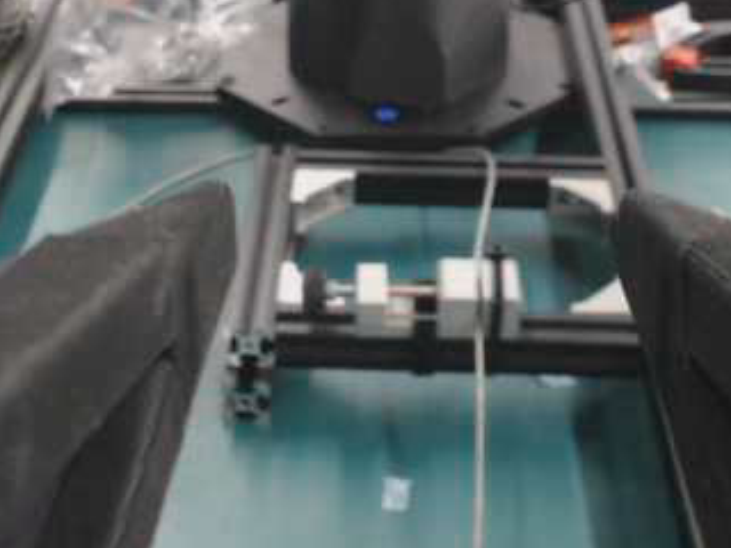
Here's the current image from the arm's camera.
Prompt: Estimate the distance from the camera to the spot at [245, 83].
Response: About 0.795 meters.

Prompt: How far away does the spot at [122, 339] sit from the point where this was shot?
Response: About 0.131 meters.

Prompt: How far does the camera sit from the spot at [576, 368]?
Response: About 0.596 meters.

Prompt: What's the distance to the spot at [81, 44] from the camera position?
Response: About 0.845 meters.

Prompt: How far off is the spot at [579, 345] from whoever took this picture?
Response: About 0.588 meters.

